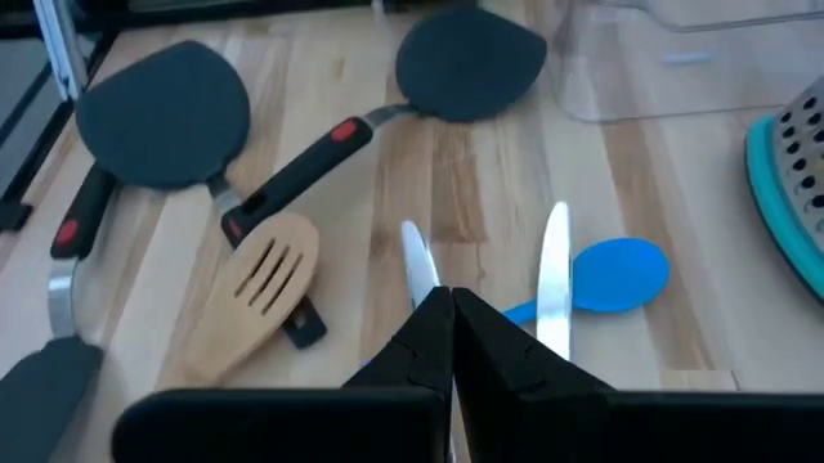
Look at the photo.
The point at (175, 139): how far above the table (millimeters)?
26 millimetres

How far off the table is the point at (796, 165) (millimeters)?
39 millimetres

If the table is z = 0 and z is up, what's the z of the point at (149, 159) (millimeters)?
23 millimetres

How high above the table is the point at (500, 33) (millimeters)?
26 millimetres

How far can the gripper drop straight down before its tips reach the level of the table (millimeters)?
154 millimetres

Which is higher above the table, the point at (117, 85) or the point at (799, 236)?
the point at (117, 85)

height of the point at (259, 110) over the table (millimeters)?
0 millimetres

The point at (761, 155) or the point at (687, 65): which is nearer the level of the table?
the point at (687, 65)

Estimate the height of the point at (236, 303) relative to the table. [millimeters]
23 millimetres

